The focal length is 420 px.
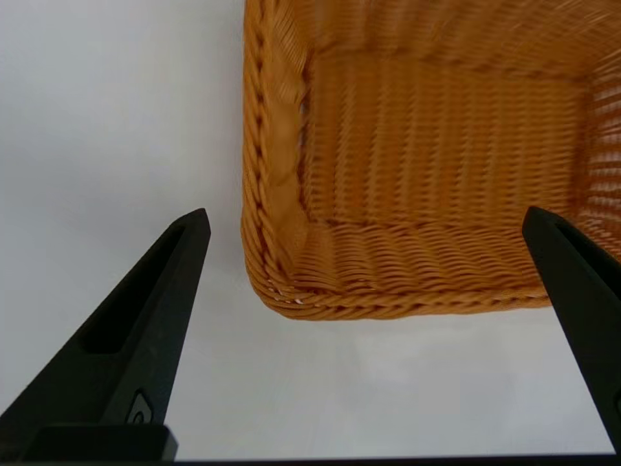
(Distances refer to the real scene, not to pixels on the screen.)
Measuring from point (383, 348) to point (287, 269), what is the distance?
0.14 metres

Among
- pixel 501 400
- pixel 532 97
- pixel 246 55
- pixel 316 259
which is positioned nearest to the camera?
pixel 246 55

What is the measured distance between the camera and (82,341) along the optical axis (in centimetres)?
7.8

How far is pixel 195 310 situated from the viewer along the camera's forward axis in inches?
11.91

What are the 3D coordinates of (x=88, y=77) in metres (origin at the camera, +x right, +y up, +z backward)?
(-0.138, 0.097, -0.272)

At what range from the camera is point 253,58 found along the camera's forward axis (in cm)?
19.8

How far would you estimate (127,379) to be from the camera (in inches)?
2.84

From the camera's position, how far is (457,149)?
0.31 m

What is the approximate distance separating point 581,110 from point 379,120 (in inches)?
6.67

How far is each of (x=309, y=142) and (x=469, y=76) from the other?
13.1cm

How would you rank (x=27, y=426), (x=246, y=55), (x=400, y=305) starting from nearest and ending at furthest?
1. (x=27, y=426)
2. (x=246, y=55)
3. (x=400, y=305)

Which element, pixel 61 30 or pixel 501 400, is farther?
pixel 501 400

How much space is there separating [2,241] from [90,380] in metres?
0.26

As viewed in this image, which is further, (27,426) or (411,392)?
(411,392)

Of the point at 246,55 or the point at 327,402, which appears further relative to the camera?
the point at 327,402

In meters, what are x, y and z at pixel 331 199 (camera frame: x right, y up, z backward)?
(0.016, 0.024, -0.302)

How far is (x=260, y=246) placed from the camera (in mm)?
211

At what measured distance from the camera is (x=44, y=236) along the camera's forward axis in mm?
279

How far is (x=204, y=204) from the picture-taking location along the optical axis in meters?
0.29

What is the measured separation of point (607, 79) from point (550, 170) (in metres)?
0.08

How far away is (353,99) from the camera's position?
0.961ft

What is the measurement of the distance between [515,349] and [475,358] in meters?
0.04

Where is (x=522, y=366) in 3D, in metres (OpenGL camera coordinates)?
(0.192, -0.121, -0.360)
